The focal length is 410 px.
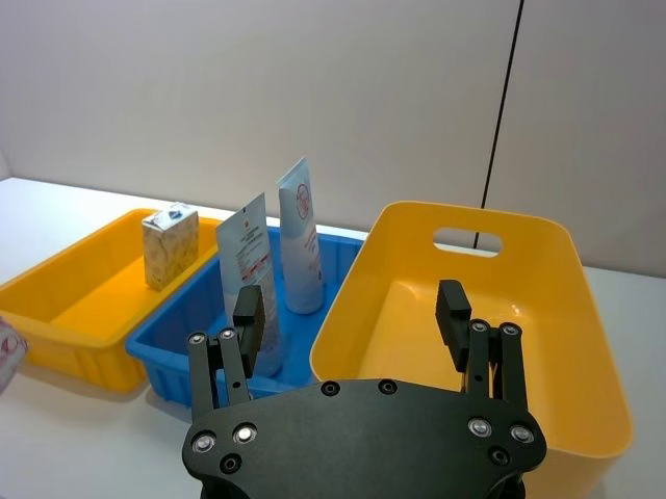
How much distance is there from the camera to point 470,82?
509mm

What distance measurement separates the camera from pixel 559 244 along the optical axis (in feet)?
1.21

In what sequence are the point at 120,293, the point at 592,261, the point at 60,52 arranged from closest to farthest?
1. the point at 120,293
2. the point at 592,261
3. the point at 60,52

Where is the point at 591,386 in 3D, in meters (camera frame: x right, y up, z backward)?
(0.171, -0.092, -0.269)

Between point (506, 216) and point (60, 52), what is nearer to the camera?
point (506, 216)

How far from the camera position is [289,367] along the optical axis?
0.41 m

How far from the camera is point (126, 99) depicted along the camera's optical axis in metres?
0.67

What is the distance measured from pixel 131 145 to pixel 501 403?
0.76 metres

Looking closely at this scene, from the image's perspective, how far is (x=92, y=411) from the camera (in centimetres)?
37.2

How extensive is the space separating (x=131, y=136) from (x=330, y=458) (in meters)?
0.74

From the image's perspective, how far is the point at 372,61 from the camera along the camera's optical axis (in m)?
0.53

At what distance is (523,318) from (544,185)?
0.22m

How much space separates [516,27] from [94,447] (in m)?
0.60

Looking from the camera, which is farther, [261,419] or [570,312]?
[570,312]

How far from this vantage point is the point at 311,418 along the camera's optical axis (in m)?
0.11

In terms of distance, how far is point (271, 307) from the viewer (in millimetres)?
372

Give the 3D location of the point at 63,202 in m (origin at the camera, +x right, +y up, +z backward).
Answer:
(-0.494, 0.083, -0.739)
